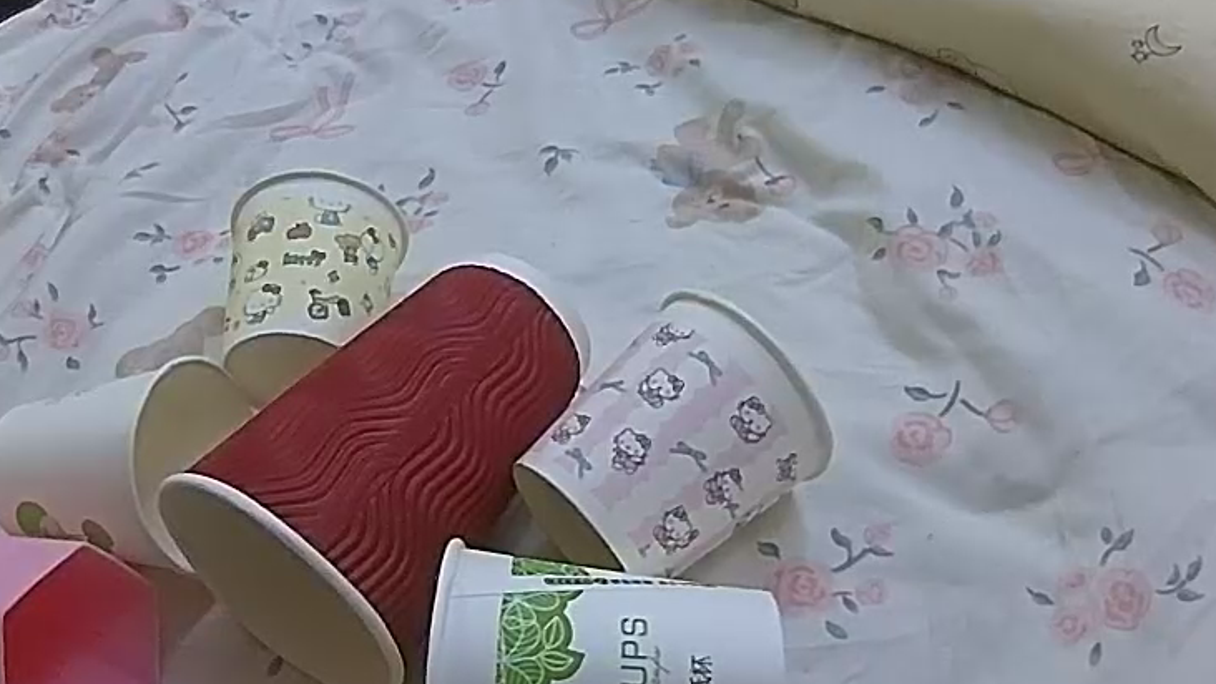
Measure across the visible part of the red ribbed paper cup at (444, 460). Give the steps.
Physical size ≈ 13.5 cm
Edge pixels: (241, 618), (583, 353)
Size in pixels = √((583 − 241)² + (618 − 353)²) = 433 px
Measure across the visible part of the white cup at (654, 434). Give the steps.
Physical size ≈ 5.7 cm
Edge pixels: (597, 379), (744, 520)
Size in pixels = √((744 − 597)² + (520 − 379)²) = 204 px
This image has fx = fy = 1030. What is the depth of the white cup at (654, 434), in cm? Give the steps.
Depth = focal length × physical size ÷ size in pixels = 1030 × 5.7 ÷ 204 = 28.8 cm
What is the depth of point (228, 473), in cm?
25.5
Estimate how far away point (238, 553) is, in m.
0.280
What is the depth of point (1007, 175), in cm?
37.1
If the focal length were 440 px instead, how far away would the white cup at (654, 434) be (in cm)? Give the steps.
Depth = focal length × physical size ÷ size in pixels = 440 × 5.7 ÷ 204 = 12.3 cm
